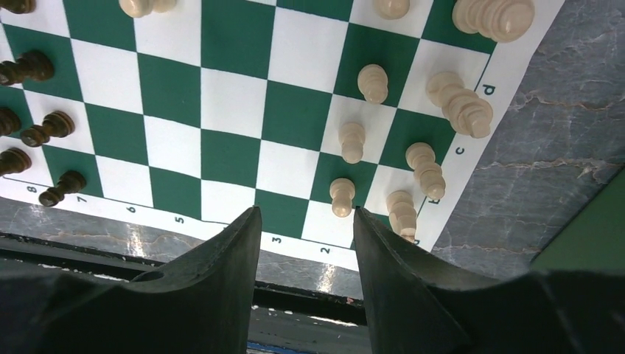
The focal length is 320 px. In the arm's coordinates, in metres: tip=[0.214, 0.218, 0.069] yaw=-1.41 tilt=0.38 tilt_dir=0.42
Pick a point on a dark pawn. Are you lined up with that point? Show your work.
Dark pawn: pixel (72, 182)
Going straight down, the gripper lands at: (316, 160)
Gap right in the picture ≈ -0.168 m
Gap up in the picture ≈ -0.019 m
Picture right, in the arm's axes = (cos(yaw), sin(yaw)) = (cos(-1.41), sin(-1.41)) = (0.160, -0.987)
Picture up, in the arm's axes = (-sin(yaw), cos(yaw)) = (0.987, 0.160)
Move = gap right × picture right + gap up × picture up = -0.168 × (0.160, -0.987) + (-0.019) × (0.987, 0.160) = (-0.046, 0.163) m
Target = tip + move = (0.214, 0.218) + (-0.046, 0.163) = (0.168, 0.381) m
Length of the move = √((-0.046)² + 0.163²) = 0.169 m
Lined up (within 0.02 m)? 0.169 ≥ 0.02, so no
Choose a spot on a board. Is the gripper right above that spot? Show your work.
Board: pixel (207, 94)
Going straight down, the gripper lands at: (316, 160)
Gap right in the picture ≈ -0.063 m
Gap up in the picture ≈ 0.042 m
Picture right, in the arm's axes = (cos(yaw), sin(yaw)) = (cos(-1.41), sin(-1.41)) = (0.160, -0.987)
Picture up, in the arm's axes = (-sin(yaw), cos(yaw)) = (0.987, 0.160)
Move = gap right × picture right + gap up × picture up = -0.063 × (0.160, -0.987) + 0.042 × (0.987, 0.160) = (0.031, 0.069) m
Target = tip + move = (0.214, 0.218) + (0.031, 0.069) = (0.245, 0.287) m
Length of the move = √(0.031² + 0.069²) = 0.076 m
Lined up (within 0.02 m)? 0.076 ≥ 0.02, so no
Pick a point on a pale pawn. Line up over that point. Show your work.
Pale pawn: pixel (341, 187)
Going straight down, the gripper lands at: (316, 160)
Gap right in the picture ≈ 0.016 m
Gap up in the picture ≈ -0.015 m
Picture right, in the arm's axes = (cos(yaw), sin(yaw)) = (cos(-1.41), sin(-1.41)) = (0.160, -0.987)
Picture up, in the arm's axes = (-sin(yaw), cos(yaw)) = (0.987, 0.160)
Move = gap right × picture right + gap up × picture up = 0.016 × (0.160, -0.987) + (-0.015) × (0.987, 0.160) = (-0.012, -0.018) m
Target = tip + move = (0.214, 0.218) + (-0.012, -0.018) = (0.202, 0.200) m
Length of the move = √((-0.012)² + (-0.018)²) = 0.022 m
Lined up to begin with (within 0.02 m)? 0.022 ≥ 0.02, so no
